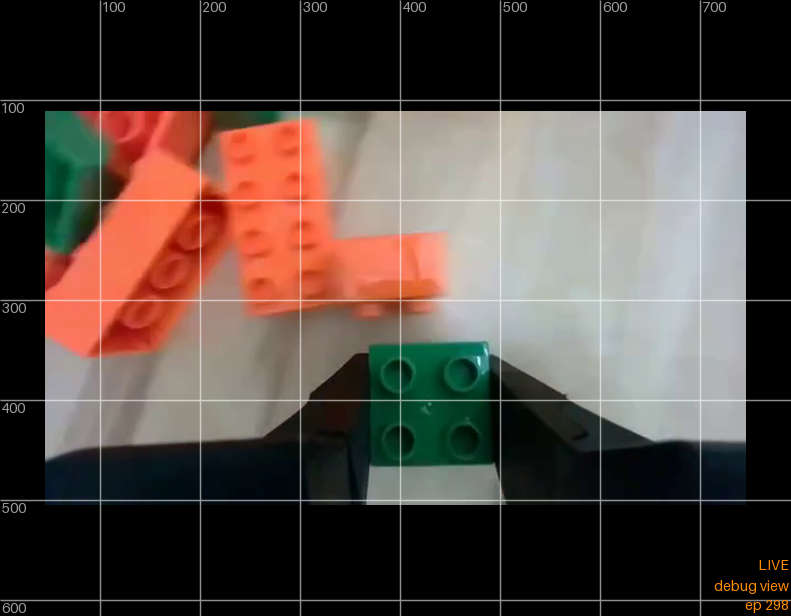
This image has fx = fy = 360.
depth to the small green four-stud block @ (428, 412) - 89mm
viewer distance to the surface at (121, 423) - 130mm
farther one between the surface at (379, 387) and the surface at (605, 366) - The surface at (605, 366)
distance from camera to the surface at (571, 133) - 135mm
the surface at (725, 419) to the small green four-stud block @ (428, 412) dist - 120mm
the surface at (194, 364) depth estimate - 131mm
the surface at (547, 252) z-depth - 132mm
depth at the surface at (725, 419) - 128mm
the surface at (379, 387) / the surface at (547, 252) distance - 85mm
